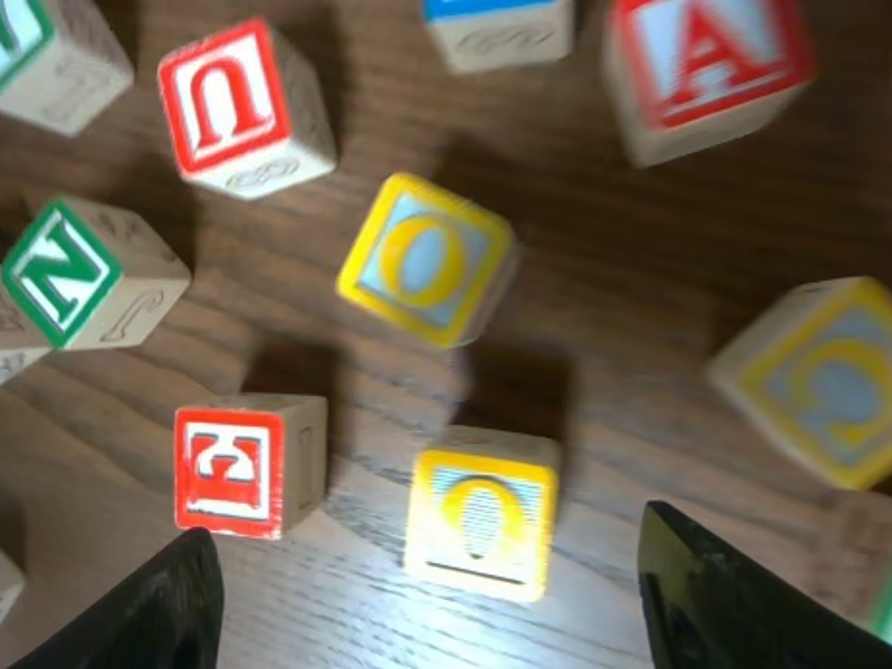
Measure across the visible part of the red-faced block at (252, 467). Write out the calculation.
Actual size: about 3.7 cm
Endpoints: (175, 467), (323, 467)
Size in the image = 323 - 175 = 148 px
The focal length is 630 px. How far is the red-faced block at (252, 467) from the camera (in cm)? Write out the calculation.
Distance = focal length * actual size / size in the image = 630 * 3.7 / 148 = 15.8 cm
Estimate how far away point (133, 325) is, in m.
0.176
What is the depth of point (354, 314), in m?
0.171
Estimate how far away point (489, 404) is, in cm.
16.2
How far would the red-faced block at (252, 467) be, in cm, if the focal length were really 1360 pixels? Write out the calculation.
Distance = focal length * actual size / size in the image = 1360 * 3.7 / 148 = 34.0 cm
